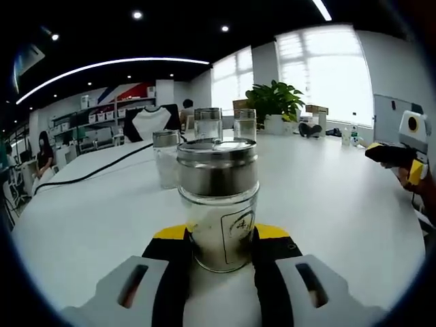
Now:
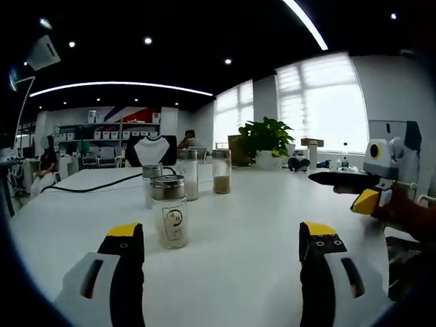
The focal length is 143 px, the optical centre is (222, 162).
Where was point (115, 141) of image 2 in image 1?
[111, 121]
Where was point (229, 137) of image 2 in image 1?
[234, 102]
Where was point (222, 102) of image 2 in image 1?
[219, 70]
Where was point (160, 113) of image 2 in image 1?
[155, 86]
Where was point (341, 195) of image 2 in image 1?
[362, 164]
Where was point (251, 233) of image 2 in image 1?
[305, 205]
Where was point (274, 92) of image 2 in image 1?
[275, 58]
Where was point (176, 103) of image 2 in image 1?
[171, 75]
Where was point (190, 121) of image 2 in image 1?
[186, 91]
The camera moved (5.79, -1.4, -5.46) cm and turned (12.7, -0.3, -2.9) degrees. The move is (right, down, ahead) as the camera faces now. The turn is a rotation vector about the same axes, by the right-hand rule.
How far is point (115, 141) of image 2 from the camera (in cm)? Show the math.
Same point in image 1: (111, 121)
Lens distortion: too large to triangulate
Estimated depth ≈ 364.9 cm
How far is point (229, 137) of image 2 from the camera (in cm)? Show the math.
Same point in image 1: (234, 102)
Lens distortion: small
Corrected for the turn = (234, 102) rotated by (-12.7, 0.3, 2.9) degrees = (236, 137)
Disparity in x = 236 - 229 = 7 px, too small to triangulate
Estimated depth ≈ 120.2 cm
